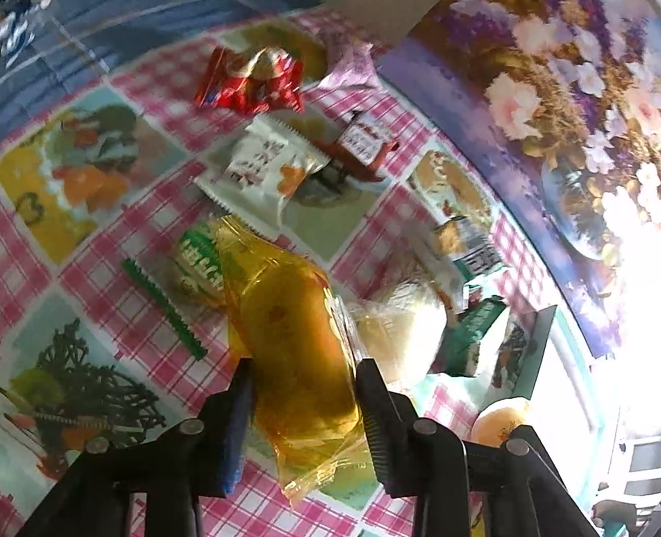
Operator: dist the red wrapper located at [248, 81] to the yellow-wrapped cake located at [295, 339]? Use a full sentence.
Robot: The vector from the red wrapper located at [248, 81] to the yellow-wrapped cake located at [295, 339] has a length of 20.6 cm.
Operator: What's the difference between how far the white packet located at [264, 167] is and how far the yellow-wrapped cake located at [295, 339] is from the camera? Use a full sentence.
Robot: The range offset of the white packet located at [264, 167] beyond the yellow-wrapped cake located at [295, 339] is 9.2 cm.
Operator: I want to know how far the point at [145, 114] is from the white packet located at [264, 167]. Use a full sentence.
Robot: Measured in 3D, the distance from the point at [145, 114] to the white packet located at [264, 167] is 10.9 cm.
